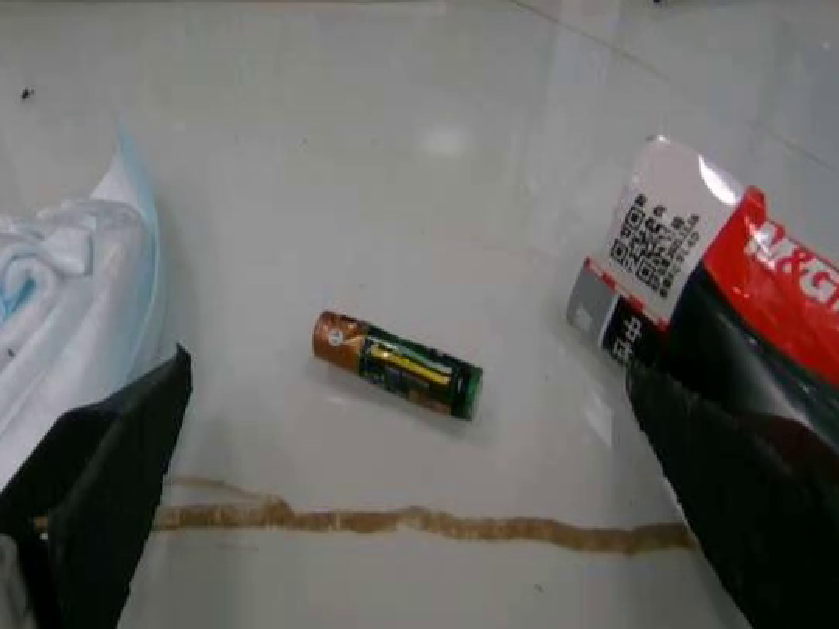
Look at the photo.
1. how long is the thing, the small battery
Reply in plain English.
Judging from the image, the small battery is about 0.042 m long.
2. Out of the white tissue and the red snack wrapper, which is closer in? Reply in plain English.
Between the white tissue and the red snack wrapper, the one closer to the camera is the red snack wrapper.
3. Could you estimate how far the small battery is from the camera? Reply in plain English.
The small battery lies at roughly 0.120 m from the camera.
